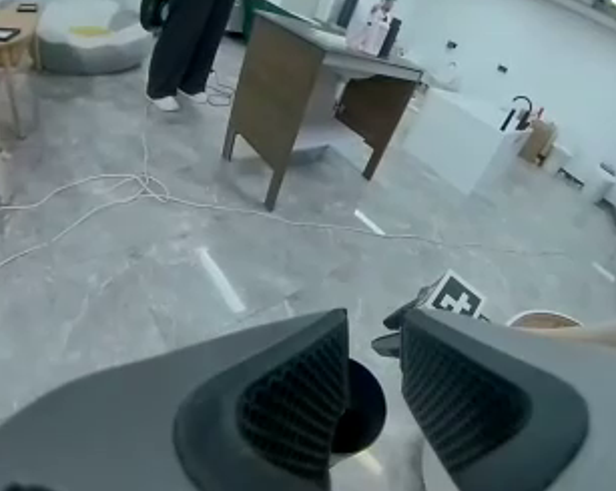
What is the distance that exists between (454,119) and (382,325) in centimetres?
168.1

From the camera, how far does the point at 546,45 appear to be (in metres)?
2.981

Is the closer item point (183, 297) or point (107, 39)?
point (183, 297)

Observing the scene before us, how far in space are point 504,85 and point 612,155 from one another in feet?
6.791

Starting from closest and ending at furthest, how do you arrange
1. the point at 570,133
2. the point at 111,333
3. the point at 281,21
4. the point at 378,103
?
the point at 111,333 < the point at 281,21 < the point at 378,103 < the point at 570,133

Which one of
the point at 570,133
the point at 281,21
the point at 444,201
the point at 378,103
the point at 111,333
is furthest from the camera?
the point at 570,133

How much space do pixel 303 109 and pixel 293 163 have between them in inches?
26.70

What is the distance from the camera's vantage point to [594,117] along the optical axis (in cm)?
292.6

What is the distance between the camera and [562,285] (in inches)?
61.07

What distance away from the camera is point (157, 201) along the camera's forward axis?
3.905 ft

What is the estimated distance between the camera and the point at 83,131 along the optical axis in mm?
1298

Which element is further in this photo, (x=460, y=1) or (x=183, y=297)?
(x=460, y=1)

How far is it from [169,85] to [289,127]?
1.063 meters

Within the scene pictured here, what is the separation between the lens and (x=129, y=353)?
0.801 meters

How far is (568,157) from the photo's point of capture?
130.57 inches

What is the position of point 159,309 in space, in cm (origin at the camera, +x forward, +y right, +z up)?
(91.6, -44.2, -20.3)

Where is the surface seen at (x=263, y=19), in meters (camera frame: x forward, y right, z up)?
(0.998, -0.214, 0.884)

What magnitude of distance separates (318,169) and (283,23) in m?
0.872

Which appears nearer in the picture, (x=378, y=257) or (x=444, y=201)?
(x=378, y=257)

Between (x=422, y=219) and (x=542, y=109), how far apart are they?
3.707 metres

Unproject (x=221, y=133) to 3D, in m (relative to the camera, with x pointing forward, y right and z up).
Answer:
(1.663, -0.515, 0.623)

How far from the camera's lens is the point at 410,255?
1.402 m

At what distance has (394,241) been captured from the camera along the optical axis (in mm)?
1445
